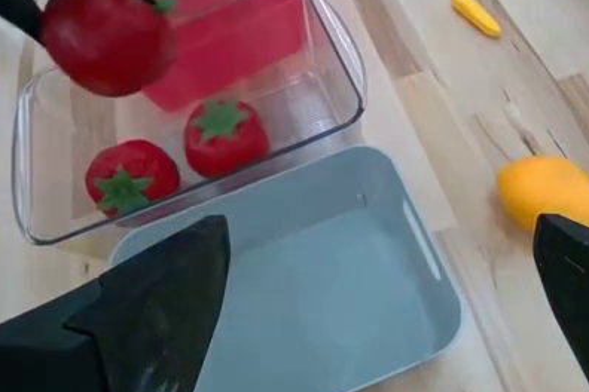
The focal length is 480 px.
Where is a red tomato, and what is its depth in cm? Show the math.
Position in the image: (223, 135)
Edges: (186, 153), (258, 117)
Size in the image = sqrt((258 - 186)^2 + (153 - 117)^2) = 80 px
Real size: about 6.0 cm
Distance = focal length * real size / size in the image = 480 * 6.0 / 80 = 36.0 cm
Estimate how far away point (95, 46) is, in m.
0.245
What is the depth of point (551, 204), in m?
0.313
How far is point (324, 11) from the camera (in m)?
0.360
